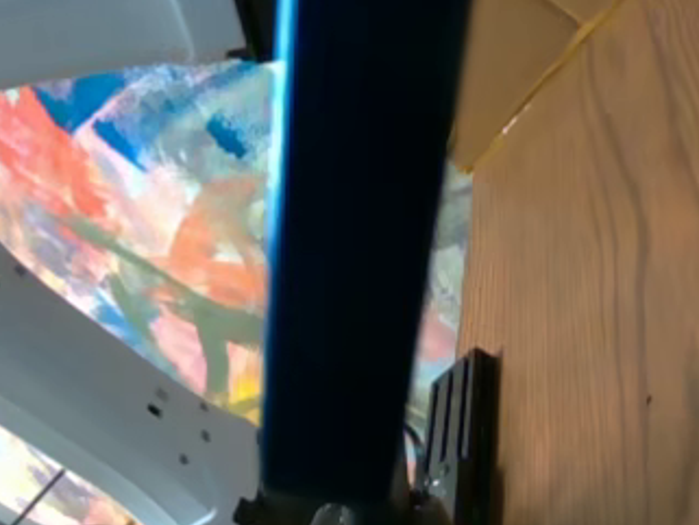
range to the surface at (27,127) (millimeters): 978
distance camera to the surface at (612,77) (millimeters): 632
depth to the surface at (523,471) (millimeters): 445
